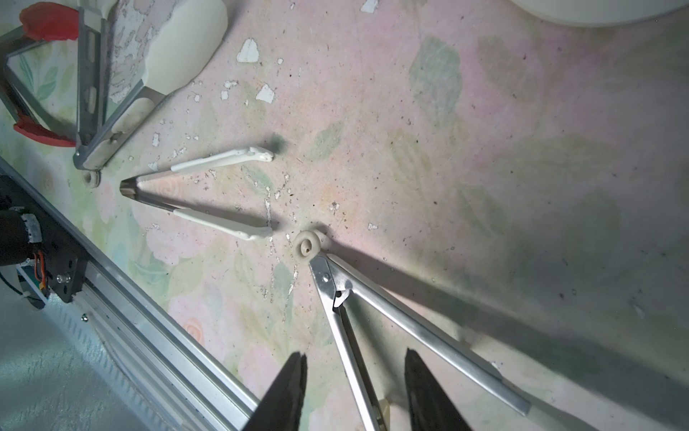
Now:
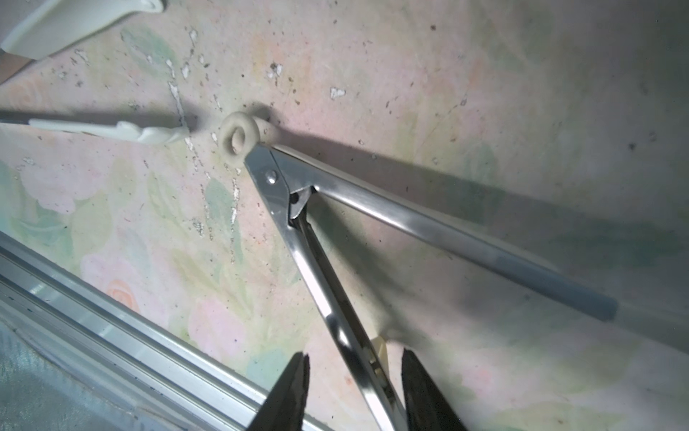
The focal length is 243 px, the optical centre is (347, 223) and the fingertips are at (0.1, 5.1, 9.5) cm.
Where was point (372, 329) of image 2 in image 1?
[380, 392]
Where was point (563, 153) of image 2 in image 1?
[517, 291]
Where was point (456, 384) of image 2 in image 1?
out of view
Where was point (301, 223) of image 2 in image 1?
[339, 308]
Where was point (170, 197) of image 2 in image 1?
[248, 268]
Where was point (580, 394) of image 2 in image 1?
out of view
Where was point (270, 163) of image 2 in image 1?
[325, 268]
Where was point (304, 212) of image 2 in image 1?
[343, 302]
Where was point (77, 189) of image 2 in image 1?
[184, 250]
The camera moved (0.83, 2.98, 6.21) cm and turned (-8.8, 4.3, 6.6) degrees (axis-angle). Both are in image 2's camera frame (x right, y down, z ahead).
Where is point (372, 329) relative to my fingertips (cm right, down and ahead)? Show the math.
Same point in image 1: (380, 392)
Lens distortion: small
With the camera's turn undone = (380, 392) rotated by (8.8, -4.3, -6.6) degrees = (375, 337)
Disparity in y = 337 - 329 = 8 px, too small to triangulate
Depth ≈ 13.9 cm
Right of the camera ≈ 1.4 cm
Down from the camera ≈ 5.7 cm
Offset = (right, down, depth) - fingertips = (1.4, 5.7, 13.9) - (0.1, 5.1, 9.5) = (1.3, 0.6, 4.4) cm
Between the fingers? no
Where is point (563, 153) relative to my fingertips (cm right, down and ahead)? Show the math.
Same point in image 1: (517, 291)
Lens distortion: small, but non-square pixels can throw off triangulation
Depth ≈ 9.7 cm
Right of the camera ≈ 8.6 cm
Down from the camera ≈ -2.6 cm
Offset = (right, down, depth) - fingertips = (8.6, -2.6, 9.7) - (0.1, 5.1, 9.5) = (8.5, -7.7, 0.2) cm
Between the fingers? no
